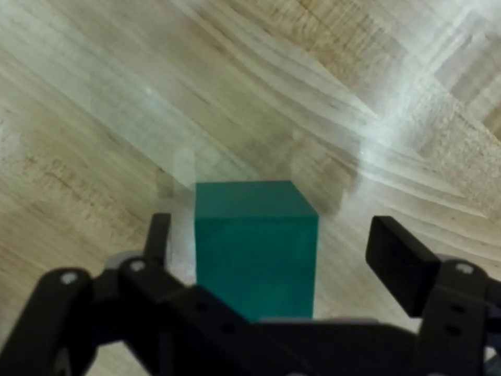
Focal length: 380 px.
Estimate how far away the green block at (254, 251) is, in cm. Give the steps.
True size ≈ 4.2 cm
Edges: (196, 252), (315, 250)
Size in pixels = √((315 - 196)² + (252 - 250)²) = 119 px
Depth = focal length × true size / size in pixels = 380 × 4.2 / 119 = 13.4 cm
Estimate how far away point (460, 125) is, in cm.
16.6
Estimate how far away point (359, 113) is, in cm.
16.5
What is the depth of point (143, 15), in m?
0.154
